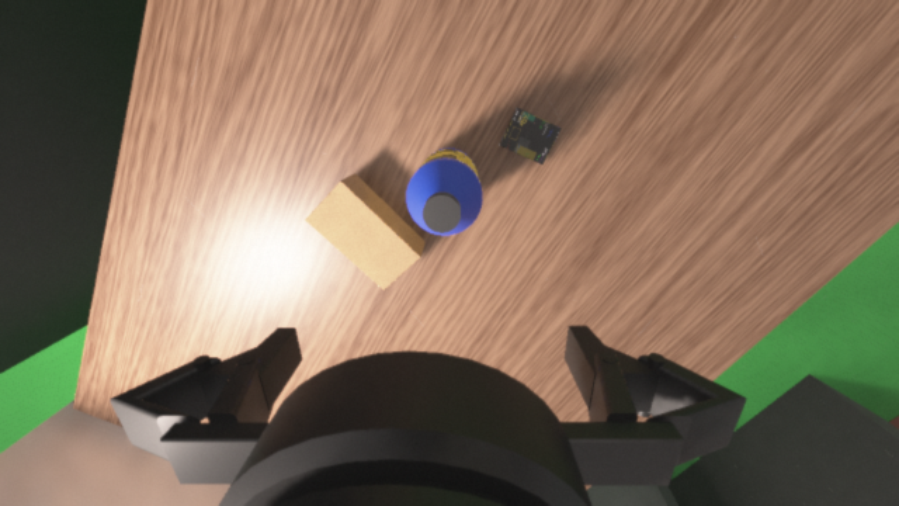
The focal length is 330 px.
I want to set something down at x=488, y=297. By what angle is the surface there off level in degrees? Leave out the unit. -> 0
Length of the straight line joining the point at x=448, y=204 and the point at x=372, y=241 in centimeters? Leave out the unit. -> 16.6
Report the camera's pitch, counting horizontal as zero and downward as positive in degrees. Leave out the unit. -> 68
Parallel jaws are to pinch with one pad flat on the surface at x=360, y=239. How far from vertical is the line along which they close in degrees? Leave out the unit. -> 0
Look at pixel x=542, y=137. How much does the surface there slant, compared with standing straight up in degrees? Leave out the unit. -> 90
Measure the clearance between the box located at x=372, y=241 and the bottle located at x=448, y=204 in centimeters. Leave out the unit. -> 4.7
